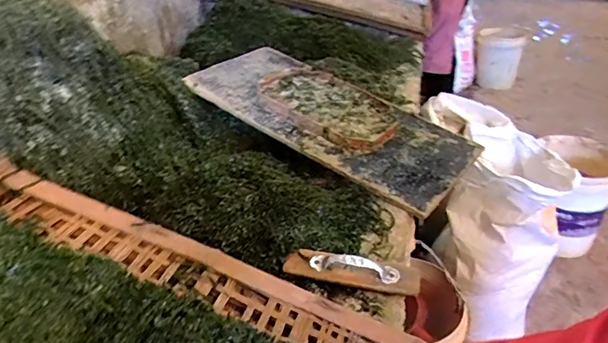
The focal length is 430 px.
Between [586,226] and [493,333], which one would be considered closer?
[493,333]

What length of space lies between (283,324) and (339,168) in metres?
0.450

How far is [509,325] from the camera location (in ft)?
4.295

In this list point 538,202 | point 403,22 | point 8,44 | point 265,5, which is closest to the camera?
point 8,44

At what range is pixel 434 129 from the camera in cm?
113.6

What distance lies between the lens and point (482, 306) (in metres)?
1.268

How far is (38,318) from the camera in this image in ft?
1.504

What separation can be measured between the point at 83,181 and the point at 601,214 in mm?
1979

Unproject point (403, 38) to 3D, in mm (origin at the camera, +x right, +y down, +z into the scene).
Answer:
(457, -606, 1989)

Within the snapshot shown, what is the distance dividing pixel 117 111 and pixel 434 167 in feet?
2.325

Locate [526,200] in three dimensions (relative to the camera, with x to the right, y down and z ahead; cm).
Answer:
(58.9, 7.8, 115.0)

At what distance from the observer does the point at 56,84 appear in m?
0.858

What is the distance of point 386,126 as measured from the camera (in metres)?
1.111

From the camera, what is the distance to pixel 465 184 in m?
1.197

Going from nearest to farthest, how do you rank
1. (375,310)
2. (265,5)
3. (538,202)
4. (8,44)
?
(375,310)
(8,44)
(538,202)
(265,5)

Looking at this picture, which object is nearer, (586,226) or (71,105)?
(71,105)

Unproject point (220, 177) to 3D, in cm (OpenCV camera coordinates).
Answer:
(-16.1, 1.2, 83.5)

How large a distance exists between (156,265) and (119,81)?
51.7 cm

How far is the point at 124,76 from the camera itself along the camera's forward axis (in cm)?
95.5

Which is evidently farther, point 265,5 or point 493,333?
point 265,5

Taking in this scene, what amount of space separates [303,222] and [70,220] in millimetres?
368

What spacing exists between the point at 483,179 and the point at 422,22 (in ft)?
3.927

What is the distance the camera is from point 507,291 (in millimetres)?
1280
